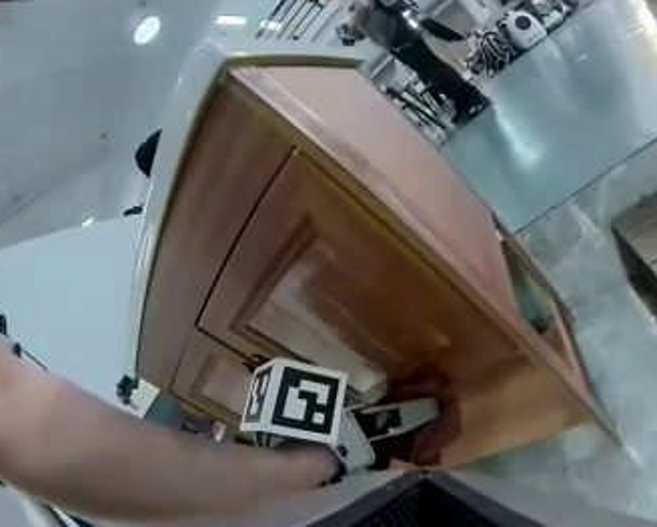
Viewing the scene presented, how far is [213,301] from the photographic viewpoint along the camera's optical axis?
34.0 cm

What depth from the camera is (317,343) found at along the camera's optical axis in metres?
0.334

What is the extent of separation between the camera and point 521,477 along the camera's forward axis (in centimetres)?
41.2

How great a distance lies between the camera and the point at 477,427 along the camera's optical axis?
1.560ft

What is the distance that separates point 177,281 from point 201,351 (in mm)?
121

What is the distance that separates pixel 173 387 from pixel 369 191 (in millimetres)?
510

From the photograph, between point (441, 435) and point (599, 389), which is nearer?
point (441, 435)

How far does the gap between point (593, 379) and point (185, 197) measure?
709 millimetres

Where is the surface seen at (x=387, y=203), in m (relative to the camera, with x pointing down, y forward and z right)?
(-0.043, 0.213, 0.040)

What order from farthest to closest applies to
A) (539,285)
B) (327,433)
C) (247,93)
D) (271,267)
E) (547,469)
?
(539,285) → (547,469) → (271,267) → (327,433) → (247,93)

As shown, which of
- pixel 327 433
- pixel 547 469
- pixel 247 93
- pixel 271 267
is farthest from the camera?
pixel 547 469

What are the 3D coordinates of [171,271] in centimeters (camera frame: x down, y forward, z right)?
(0.4, 33.3, -16.9)

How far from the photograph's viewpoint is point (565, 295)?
0.549 metres

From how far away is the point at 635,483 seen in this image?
0.222m

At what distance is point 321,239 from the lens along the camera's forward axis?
0.823ft

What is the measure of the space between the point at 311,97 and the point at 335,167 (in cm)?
8.2

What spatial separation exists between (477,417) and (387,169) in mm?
506

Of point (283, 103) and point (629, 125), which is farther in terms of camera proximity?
point (629, 125)

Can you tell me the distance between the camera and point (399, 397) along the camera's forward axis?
308 millimetres

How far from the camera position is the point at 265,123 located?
21.4 cm

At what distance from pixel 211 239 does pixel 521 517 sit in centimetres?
29.8

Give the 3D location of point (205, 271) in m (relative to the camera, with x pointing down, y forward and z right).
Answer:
(0.005, 0.317, -0.124)

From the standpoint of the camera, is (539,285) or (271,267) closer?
(271,267)
